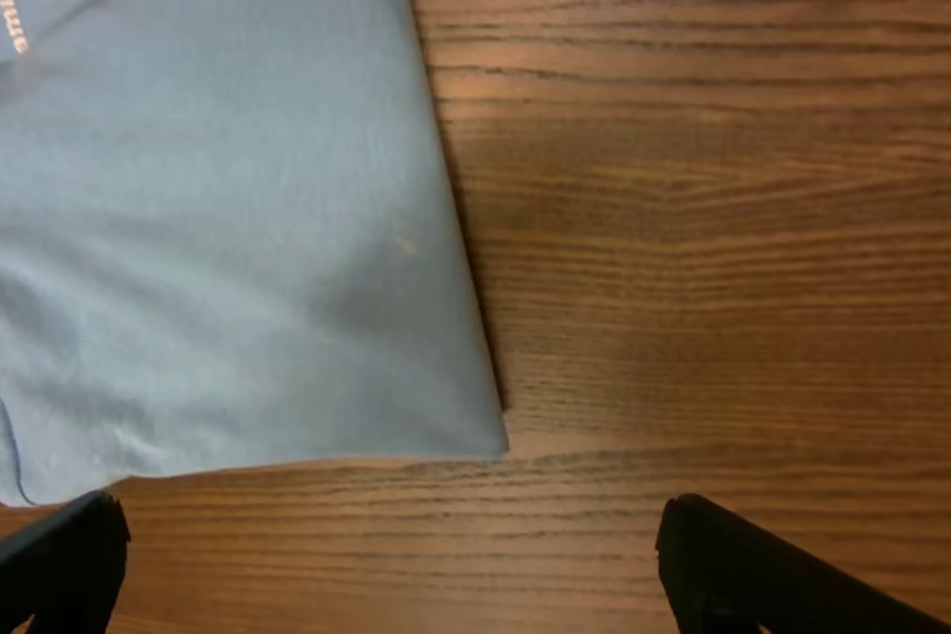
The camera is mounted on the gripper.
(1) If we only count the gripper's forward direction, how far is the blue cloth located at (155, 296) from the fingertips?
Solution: 4.5 in.
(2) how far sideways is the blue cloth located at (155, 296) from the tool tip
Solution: 3.3 in to the left.
